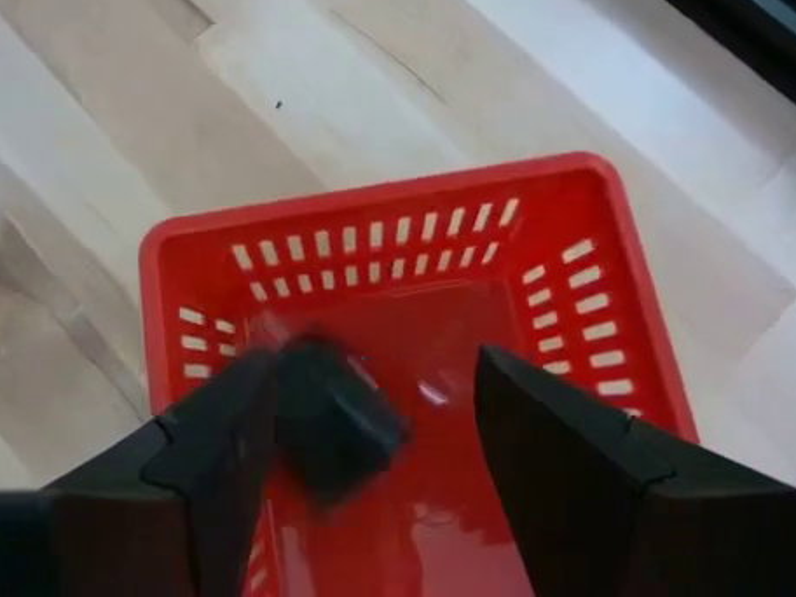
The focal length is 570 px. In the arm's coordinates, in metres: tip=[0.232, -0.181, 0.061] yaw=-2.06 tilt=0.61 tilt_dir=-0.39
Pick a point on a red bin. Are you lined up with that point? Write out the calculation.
Red bin: at (390, 266)
Where the gripper would land if lowered straight down: (382, 394)
Offset right in the picture ≈ 0.003 m
Offset up in the picture ≈ 0.037 m
Picture right, in the arm's axes = (cos(yaw), sin(yaw)) = (cos(-2.06), sin(-2.06)) = (-0.470, -0.883)
Picture up, in the arm's axes = (-sin(yaw), cos(yaw)) = (0.883, -0.470)
Move = offset right × picture right + offset up × picture up = 0.003 × (-0.470, -0.883) + 0.037 × (0.883, -0.470) = (0.031, -0.020) m
Goal = tip + move = (0.232, -0.181) + (0.031, -0.020) = (0.263, -0.201) m
Length of the move = √(0.031² + (-0.020)²) = 0.037 m
Lined up (within 0.02 m)? 0.037 ≥ 0.02, so no
